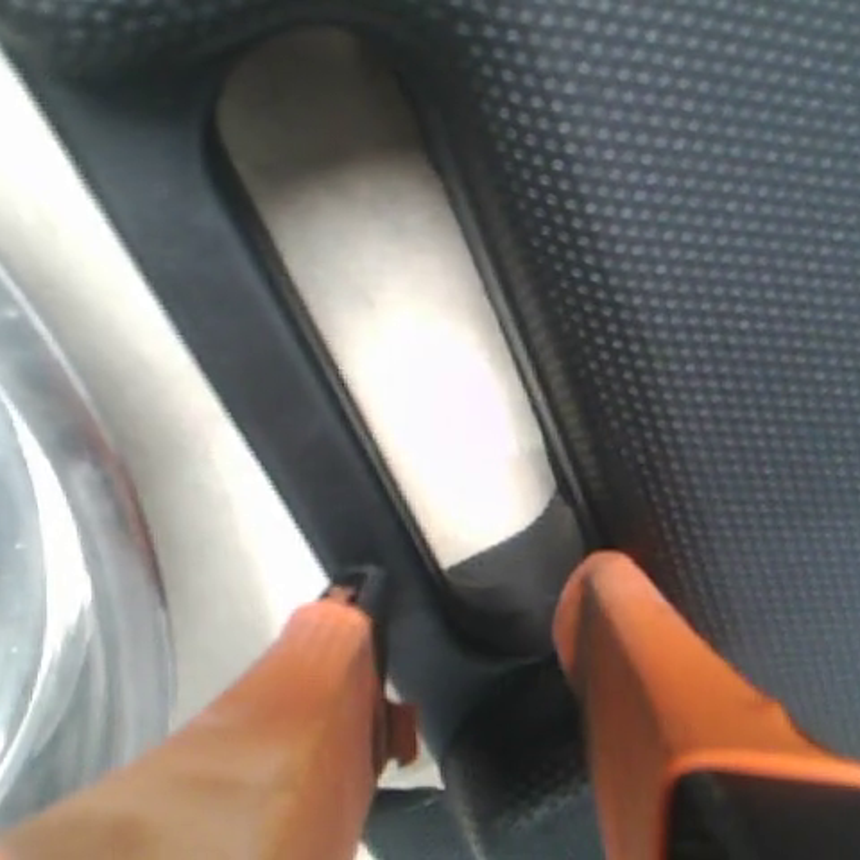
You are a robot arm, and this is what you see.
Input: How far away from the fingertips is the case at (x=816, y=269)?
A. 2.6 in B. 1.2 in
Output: A
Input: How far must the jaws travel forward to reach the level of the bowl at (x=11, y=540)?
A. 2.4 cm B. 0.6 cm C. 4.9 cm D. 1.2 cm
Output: A
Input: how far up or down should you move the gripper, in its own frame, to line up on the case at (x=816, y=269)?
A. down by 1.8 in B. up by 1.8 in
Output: B
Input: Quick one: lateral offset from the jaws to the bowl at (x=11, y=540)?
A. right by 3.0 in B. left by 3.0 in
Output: B
